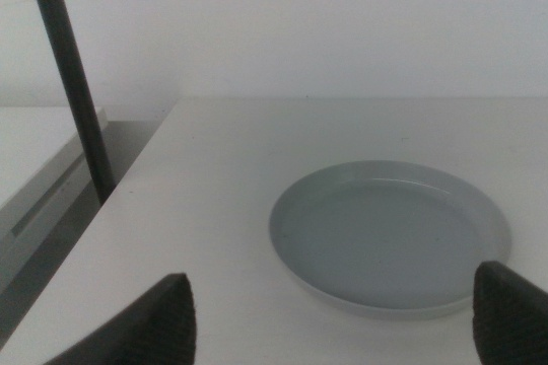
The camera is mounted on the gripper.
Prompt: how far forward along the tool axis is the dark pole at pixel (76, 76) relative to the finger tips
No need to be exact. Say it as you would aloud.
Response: Eleven inches.

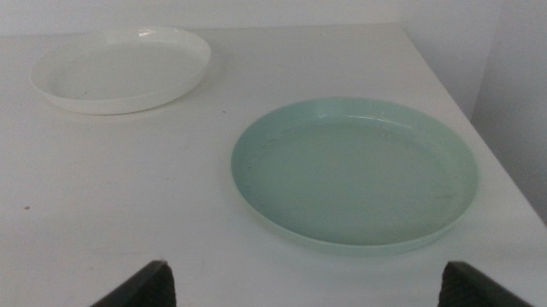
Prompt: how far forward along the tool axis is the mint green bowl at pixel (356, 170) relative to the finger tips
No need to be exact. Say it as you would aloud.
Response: Nine inches.

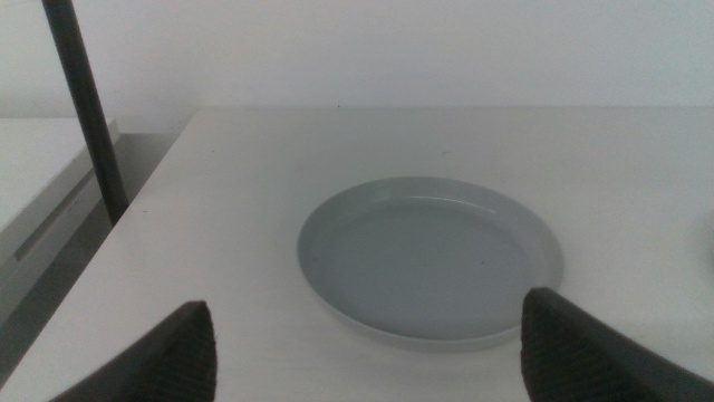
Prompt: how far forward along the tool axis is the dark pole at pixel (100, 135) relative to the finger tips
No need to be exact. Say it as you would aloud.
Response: Twelve inches.

